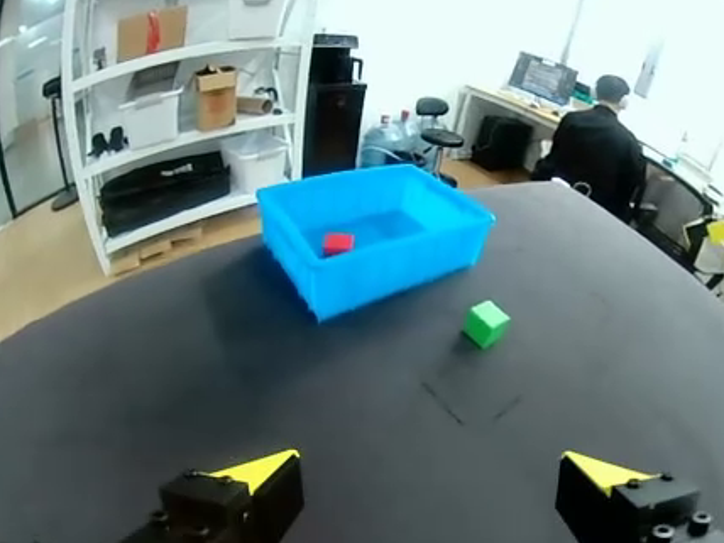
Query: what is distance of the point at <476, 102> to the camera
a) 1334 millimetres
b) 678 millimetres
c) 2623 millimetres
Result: c)
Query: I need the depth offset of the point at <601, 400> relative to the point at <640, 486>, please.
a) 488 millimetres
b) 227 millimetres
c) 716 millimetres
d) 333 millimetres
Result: b)
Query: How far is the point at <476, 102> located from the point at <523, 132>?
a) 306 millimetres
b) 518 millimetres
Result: b)
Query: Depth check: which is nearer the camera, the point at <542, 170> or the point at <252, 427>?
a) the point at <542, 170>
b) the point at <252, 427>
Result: b)
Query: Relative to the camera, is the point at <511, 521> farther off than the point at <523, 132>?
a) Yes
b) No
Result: b)
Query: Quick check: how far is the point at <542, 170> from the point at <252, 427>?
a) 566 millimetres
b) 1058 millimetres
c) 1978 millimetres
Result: c)
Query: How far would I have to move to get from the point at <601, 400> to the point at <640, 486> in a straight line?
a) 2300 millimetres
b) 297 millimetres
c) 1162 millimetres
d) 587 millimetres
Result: b)
